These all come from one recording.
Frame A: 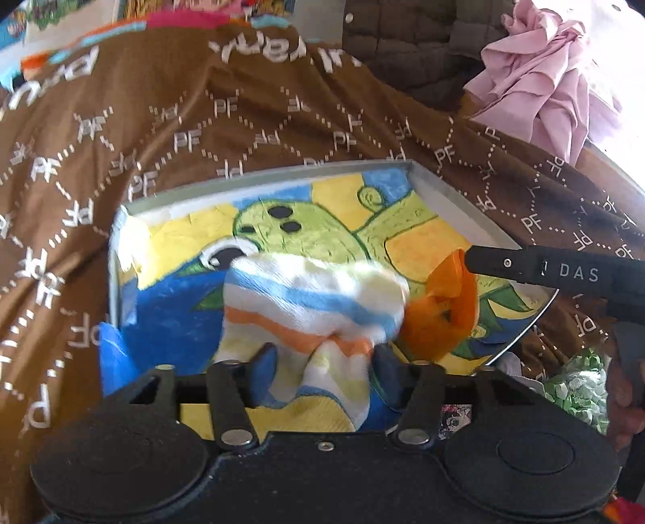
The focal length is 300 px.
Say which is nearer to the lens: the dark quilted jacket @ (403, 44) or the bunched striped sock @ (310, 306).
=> the bunched striped sock
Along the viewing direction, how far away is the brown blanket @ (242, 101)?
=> 328 mm
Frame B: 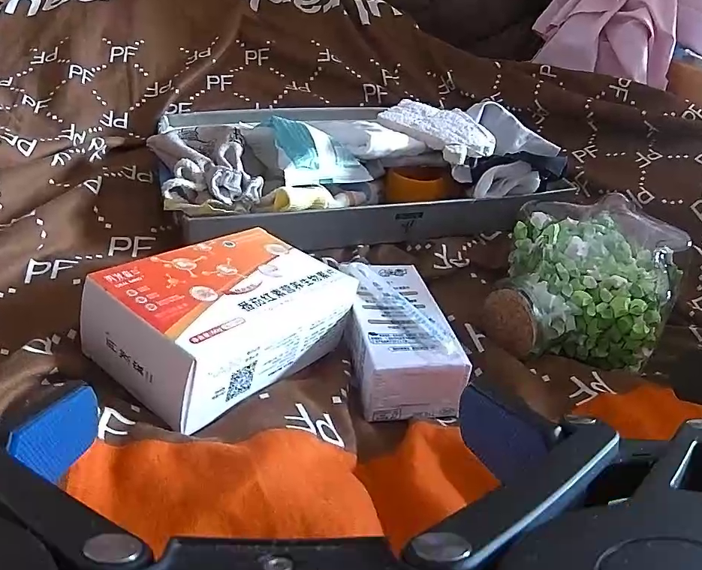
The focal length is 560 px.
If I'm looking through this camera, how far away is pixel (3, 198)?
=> 328 mm
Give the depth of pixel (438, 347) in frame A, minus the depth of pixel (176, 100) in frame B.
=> -413 mm
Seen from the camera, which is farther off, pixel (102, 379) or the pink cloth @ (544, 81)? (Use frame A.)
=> the pink cloth @ (544, 81)
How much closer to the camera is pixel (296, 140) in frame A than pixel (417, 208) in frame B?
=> 79 mm
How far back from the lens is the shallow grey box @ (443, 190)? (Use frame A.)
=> 342 mm
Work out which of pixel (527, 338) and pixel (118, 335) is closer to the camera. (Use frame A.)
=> pixel (118, 335)
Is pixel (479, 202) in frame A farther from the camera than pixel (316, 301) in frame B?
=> yes
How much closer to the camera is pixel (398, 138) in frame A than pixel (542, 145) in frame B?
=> 82 mm
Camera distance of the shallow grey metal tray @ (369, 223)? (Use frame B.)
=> 421 mm
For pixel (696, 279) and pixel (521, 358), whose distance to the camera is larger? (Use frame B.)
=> pixel (696, 279)
